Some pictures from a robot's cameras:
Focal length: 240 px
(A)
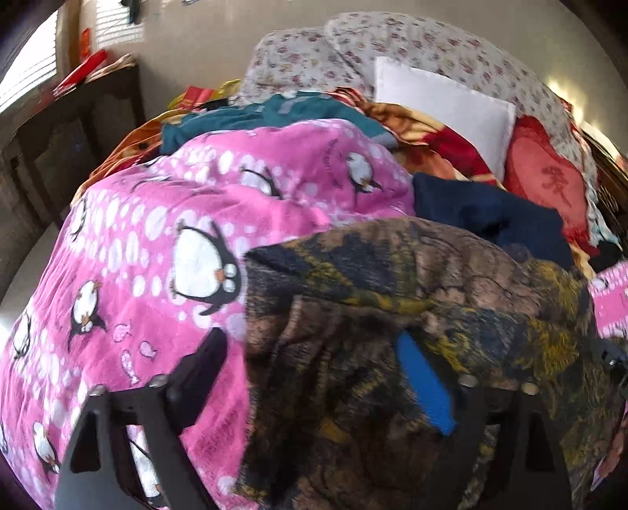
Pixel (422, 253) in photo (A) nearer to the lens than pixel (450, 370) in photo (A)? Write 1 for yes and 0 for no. 0
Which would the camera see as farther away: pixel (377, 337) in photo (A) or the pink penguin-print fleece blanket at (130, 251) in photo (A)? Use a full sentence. I think the pink penguin-print fleece blanket at (130, 251) in photo (A).
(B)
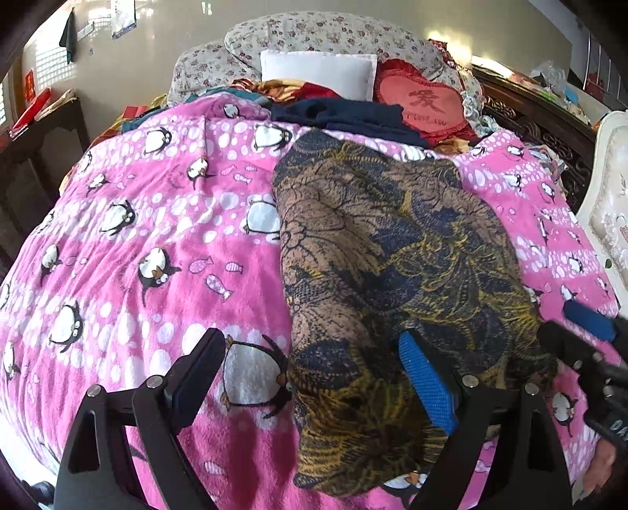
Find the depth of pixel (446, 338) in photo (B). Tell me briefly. Maybe 126 mm.
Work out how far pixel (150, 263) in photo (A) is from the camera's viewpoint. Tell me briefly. Looks like 132 mm.
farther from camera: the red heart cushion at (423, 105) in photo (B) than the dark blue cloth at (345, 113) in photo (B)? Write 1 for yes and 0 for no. 1
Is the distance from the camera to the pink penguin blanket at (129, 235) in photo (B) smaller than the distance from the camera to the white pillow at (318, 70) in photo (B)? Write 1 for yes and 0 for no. 1
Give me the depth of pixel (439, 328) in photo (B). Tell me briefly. Somewhere near 131 mm.
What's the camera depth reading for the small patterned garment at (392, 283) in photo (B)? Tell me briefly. That's 155 mm.
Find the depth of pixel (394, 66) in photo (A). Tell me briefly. It's 440 mm away.
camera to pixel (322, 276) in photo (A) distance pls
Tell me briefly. It's 106 mm away.
